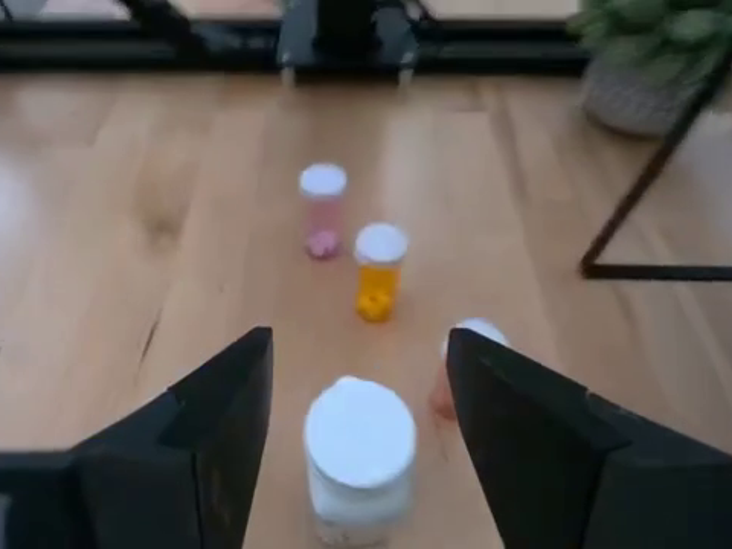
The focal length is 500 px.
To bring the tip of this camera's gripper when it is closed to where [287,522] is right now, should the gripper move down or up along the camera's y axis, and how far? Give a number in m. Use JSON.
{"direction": "down", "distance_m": 0.097}

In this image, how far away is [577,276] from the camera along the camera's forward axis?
330 millimetres

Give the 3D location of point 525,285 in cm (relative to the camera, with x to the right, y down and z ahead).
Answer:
(9.9, 0.7, 32.4)

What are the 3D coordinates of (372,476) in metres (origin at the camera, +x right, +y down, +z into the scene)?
(0.002, 0.067, 0.164)

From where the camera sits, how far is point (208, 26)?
455 millimetres

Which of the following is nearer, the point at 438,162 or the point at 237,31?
the point at 438,162

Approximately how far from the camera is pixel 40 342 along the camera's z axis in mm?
276

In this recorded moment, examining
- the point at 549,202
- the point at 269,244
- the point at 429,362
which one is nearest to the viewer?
the point at 429,362

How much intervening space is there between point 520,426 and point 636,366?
0.816 feet

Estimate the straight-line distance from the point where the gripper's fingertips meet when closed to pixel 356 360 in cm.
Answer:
17.6

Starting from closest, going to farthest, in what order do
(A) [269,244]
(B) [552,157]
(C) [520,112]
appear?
(A) [269,244], (B) [552,157], (C) [520,112]

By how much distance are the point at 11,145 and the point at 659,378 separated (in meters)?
0.497

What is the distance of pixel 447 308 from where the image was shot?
0.309 meters

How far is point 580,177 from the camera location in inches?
15.42

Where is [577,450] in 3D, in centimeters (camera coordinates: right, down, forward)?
(2.7, 2.3, 6.7)

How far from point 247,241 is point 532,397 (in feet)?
0.916

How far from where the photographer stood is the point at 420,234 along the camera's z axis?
0.347 meters

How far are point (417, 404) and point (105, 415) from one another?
0.546 feet

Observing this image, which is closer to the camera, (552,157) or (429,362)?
(429,362)

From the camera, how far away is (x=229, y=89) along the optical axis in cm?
44.8

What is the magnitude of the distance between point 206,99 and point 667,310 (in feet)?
1.284

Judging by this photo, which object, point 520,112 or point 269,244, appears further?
point 520,112

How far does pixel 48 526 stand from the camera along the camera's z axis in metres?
0.033

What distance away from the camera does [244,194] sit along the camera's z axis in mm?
362

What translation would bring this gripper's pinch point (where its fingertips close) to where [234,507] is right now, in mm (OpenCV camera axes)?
(-21, 18, -33)

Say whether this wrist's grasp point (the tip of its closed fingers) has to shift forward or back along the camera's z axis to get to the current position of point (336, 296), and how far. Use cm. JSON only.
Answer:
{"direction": "forward", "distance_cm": 20.0}

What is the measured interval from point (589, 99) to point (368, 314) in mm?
276
